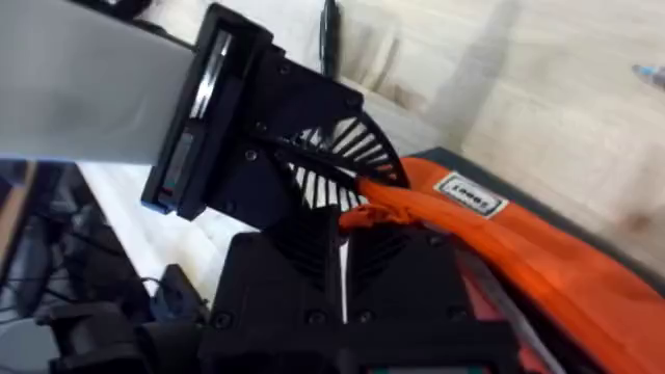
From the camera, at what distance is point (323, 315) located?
0.364ft

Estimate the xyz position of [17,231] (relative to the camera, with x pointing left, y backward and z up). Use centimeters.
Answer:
(103.4, -122.7, -16.0)

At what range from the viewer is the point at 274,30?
40.1 cm

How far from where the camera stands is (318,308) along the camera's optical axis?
0.374 ft

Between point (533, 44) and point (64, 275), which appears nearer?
point (533, 44)

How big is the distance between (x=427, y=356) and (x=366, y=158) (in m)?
0.123

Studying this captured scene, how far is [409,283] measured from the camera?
0.401 feet

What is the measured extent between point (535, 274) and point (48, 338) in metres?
0.335

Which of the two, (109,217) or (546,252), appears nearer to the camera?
(546,252)

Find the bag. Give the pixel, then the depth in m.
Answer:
[520, 259], 0.168 m

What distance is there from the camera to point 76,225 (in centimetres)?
219.8

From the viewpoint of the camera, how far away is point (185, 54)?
0.160m

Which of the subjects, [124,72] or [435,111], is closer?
[124,72]

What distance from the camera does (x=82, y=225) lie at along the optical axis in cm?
218.3

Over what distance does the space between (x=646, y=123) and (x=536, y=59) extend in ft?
0.236

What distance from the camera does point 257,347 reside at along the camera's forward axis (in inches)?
3.96

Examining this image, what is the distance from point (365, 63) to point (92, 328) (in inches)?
12.38

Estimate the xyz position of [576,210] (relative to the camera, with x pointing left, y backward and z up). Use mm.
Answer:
(-140, -222, -17)
